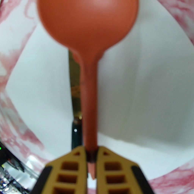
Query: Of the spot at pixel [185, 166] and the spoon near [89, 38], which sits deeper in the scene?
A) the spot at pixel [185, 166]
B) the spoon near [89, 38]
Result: A) the spot at pixel [185, 166]
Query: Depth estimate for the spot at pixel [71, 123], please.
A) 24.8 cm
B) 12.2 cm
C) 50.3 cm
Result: B) 12.2 cm
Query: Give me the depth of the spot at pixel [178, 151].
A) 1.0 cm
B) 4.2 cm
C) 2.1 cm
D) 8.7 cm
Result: D) 8.7 cm
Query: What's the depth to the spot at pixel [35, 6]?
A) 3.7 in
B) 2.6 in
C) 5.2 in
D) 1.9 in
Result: A) 3.7 in
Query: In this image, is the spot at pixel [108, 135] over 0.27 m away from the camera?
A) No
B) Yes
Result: A) No
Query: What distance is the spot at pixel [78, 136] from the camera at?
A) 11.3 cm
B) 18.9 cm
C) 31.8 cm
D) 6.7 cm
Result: A) 11.3 cm
